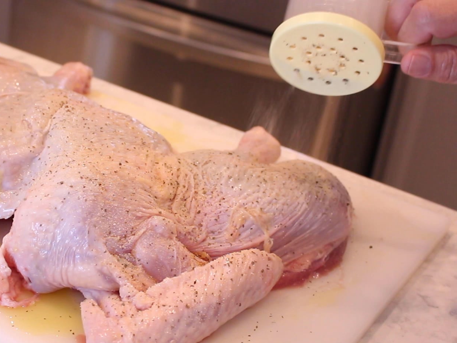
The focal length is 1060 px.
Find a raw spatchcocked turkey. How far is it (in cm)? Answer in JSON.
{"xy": [83, 200], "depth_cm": 71.0}
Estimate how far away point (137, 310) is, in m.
0.682
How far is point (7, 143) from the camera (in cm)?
77.0
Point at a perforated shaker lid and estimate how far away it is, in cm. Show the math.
Pixel: (326, 53)
Endpoints: (269, 46), (382, 60)
Span in the image = √((382 - 269)² + (60 - 46)²) = 114 px
Actual span ≈ 7.4 cm
Distance from the camera = focal length · actual span / span in the image = 1060 · 7.4 / 114 = 68.8 cm
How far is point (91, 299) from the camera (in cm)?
70.7
